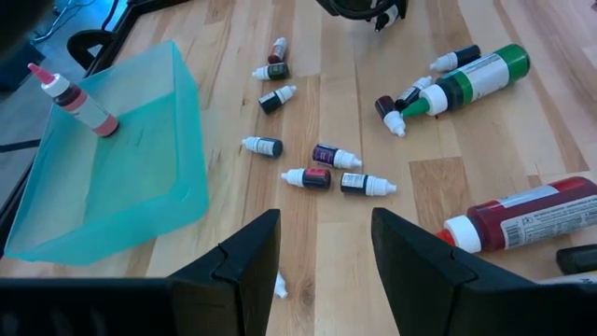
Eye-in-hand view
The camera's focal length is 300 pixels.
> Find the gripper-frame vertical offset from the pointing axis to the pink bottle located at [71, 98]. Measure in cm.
1.2 centimeters up
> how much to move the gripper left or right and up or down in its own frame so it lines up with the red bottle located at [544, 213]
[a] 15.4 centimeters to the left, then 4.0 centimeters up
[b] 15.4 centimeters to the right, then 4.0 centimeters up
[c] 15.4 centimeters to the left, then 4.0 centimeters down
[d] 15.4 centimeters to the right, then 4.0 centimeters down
[d] 15.4 centimeters to the right, then 4.0 centimeters down
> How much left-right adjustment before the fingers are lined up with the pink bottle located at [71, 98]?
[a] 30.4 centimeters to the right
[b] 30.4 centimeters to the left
[b] 30.4 centimeters to the left
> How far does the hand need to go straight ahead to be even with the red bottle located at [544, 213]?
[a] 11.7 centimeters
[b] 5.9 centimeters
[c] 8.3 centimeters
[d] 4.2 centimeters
[c] 8.3 centimeters
